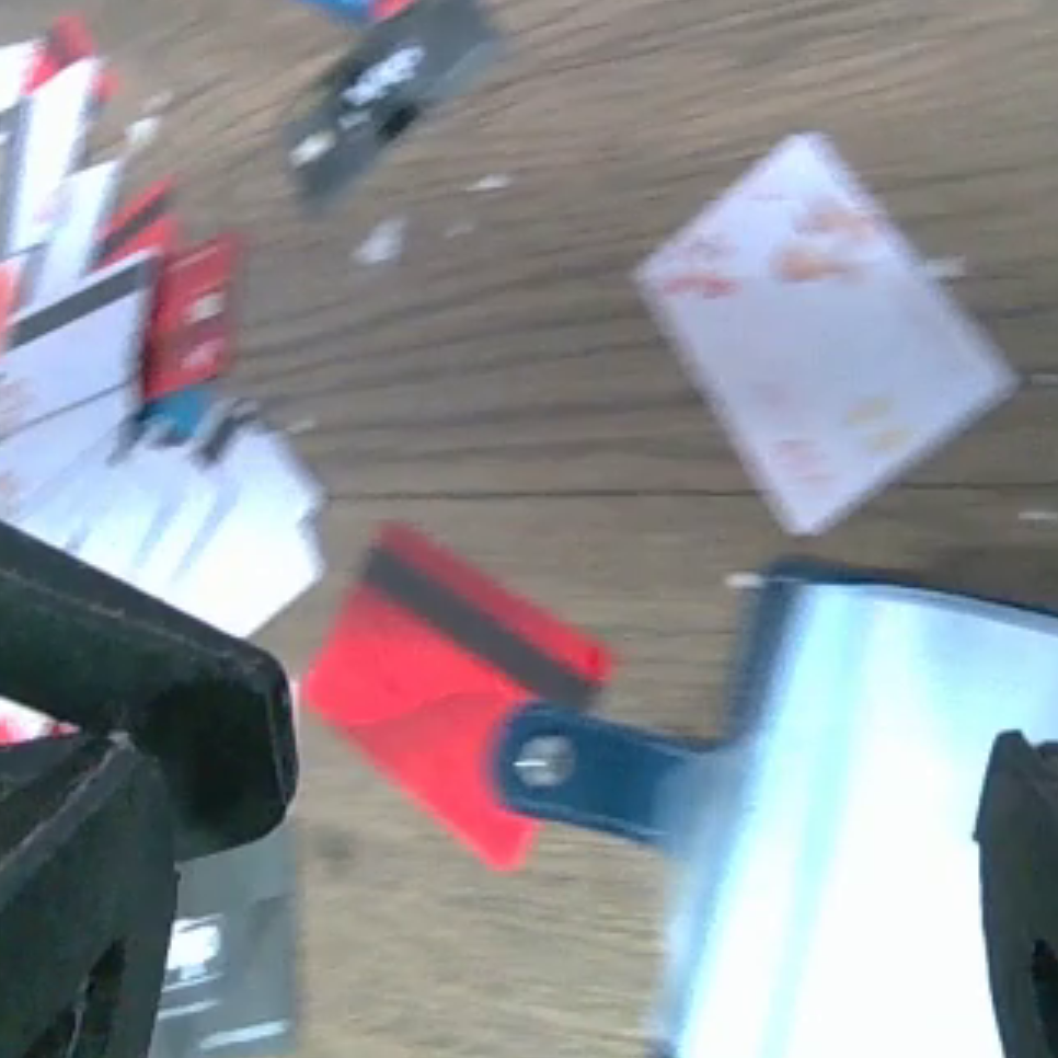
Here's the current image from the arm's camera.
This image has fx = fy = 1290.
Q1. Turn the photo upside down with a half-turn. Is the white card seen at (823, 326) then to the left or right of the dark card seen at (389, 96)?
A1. left

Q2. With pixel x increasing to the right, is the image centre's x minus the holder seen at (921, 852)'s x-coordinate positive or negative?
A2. negative

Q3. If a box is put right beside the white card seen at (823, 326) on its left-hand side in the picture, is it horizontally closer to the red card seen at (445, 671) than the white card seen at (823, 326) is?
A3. yes

